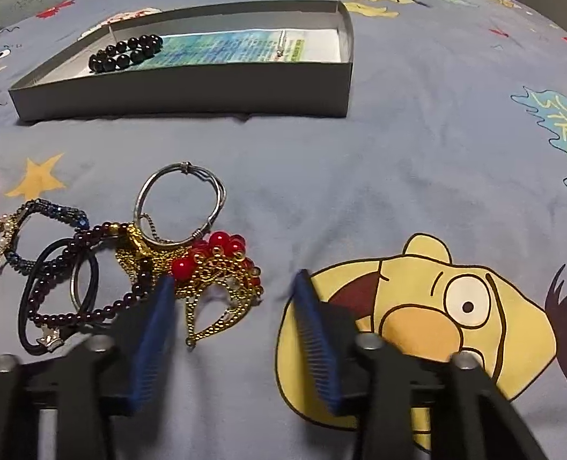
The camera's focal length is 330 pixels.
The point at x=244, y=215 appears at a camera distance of 5.8 in.
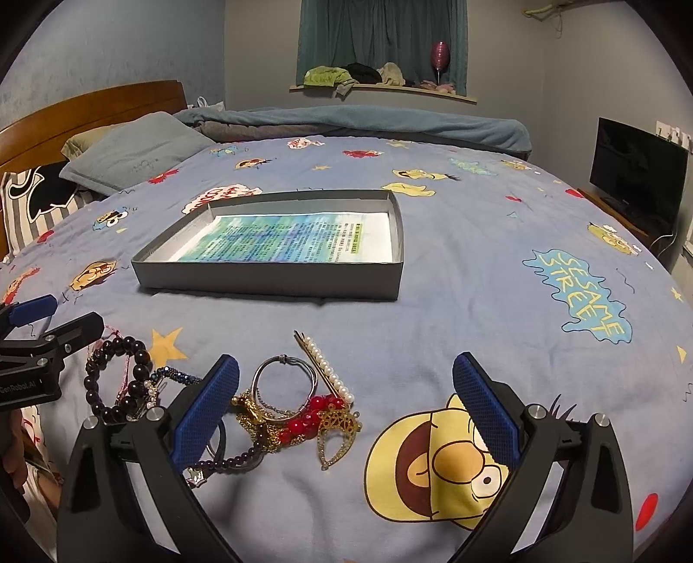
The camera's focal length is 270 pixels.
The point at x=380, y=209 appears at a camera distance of 14.2 in.
